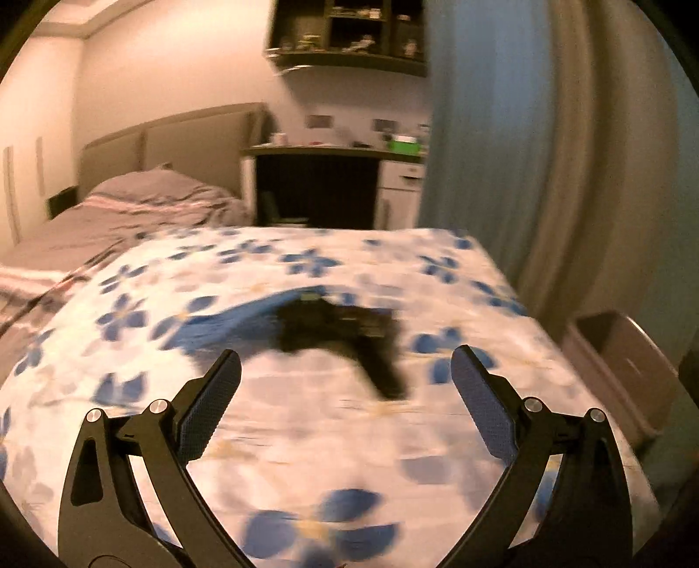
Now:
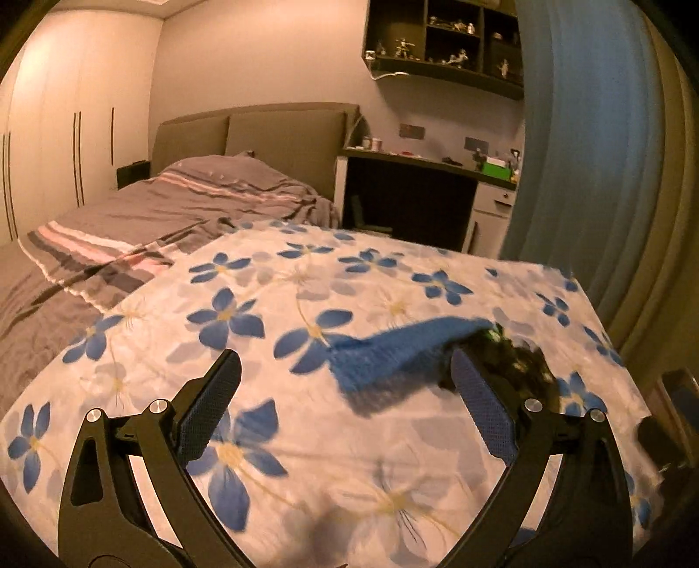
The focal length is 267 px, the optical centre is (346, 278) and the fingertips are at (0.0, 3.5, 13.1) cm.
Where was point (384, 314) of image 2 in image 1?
[244, 294]
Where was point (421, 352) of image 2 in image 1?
[246, 319]
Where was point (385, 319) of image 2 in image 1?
[241, 299]
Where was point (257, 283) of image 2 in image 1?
[148, 285]
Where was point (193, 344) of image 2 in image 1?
[97, 341]
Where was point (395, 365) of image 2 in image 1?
[221, 332]
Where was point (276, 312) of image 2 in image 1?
[156, 306]
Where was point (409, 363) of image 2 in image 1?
[236, 329]
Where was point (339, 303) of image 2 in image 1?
[207, 290]
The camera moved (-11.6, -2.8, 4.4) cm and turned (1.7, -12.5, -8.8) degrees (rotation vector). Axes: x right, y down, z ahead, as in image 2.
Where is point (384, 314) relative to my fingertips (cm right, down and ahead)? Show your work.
Match in image 1: (244, 294)
Lens distortion: too large to triangulate
Depth ~ 33.2 cm
Right of the camera = (x - centre x) * depth / focal length = (384 - 346) * 33.2 / 267 = 4.7 cm
Down from the camera = (y - centre y) * depth / focal length = (314 - 278) * 33.2 / 267 = 4.5 cm
From the fingertips = (right, down, depth) - fingertips = (4.7, 4.5, 33.2) - (0.0, 3.5, 13.1) = (4.7, 1.0, 20.1) cm
Between the fingers? no
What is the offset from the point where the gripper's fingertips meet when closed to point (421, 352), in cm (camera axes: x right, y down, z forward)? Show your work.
Match in image 1: (246, 319)
Lens distortion: too large to triangulate
Depth ~ 22.5 cm
Right of the camera ~ 6.7 cm
Down from the camera ~ 6.6 cm
From the fingertips = (right, down, depth) - fingertips = (6.7, 6.6, 22.5) - (0.0, 3.5, 13.1) = (6.7, 3.1, 9.4) cm
Between the fingers? no
